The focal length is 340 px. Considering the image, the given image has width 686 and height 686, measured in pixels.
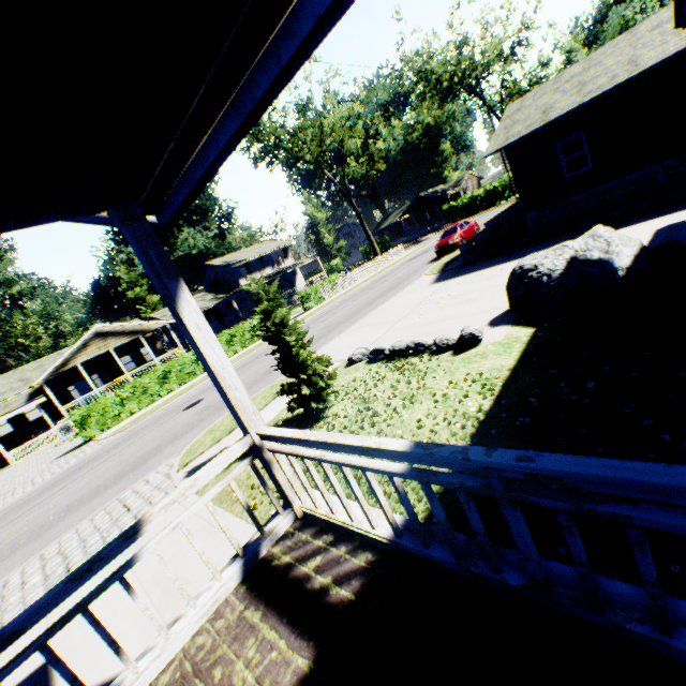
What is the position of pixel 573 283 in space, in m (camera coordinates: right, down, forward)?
(4.93, -1.27, 7.32)

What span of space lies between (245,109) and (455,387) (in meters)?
5.89

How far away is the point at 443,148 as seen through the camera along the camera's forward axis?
261 feet

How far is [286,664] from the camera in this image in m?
2.34

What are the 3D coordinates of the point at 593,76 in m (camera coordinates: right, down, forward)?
(10.67, -11.36, 14.62)

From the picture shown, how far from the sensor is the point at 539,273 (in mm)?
8047

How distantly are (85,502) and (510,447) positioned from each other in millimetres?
12025

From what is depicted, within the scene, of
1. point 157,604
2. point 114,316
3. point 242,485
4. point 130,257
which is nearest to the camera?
point 157,604

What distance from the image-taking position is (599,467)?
4.61 feet

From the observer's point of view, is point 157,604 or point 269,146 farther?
point 269,146

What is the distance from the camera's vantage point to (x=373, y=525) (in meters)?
2.88

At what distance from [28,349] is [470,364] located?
314 ft

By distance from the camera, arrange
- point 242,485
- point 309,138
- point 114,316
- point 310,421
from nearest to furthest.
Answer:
point 242,485, point 310,421, point 309,138, point 114,316

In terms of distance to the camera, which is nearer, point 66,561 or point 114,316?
point 66,561

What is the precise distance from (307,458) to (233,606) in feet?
4.70

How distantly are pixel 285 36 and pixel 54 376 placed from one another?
36389mm

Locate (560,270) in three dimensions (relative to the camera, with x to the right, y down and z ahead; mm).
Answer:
(4894, -1631, 7734)

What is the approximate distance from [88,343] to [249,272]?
22772 millimetres

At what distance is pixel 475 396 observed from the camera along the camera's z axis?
6.26 m

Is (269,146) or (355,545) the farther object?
(269,146)

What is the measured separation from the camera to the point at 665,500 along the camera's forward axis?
127cm

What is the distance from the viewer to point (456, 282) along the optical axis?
15.4 metres

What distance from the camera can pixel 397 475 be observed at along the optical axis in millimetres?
2291
